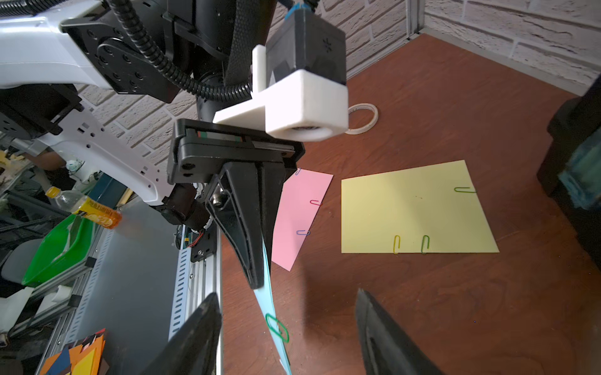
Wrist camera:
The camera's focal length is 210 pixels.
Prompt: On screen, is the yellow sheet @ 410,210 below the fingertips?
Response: no

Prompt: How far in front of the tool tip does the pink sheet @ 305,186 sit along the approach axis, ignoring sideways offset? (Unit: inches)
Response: 14.5

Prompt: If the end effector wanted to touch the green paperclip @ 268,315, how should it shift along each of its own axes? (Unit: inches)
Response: 0.6 to the left; 2.2 down; 1.2 forward

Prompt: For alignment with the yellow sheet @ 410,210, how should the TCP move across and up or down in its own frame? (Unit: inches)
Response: 7.9 to the right; 4.3 down

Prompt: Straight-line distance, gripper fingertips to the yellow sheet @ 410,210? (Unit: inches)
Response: 13.1

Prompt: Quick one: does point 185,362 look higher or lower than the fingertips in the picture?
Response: lower

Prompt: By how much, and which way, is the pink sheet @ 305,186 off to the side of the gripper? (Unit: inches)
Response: 1.3 to the right

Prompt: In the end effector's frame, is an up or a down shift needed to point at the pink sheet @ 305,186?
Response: down

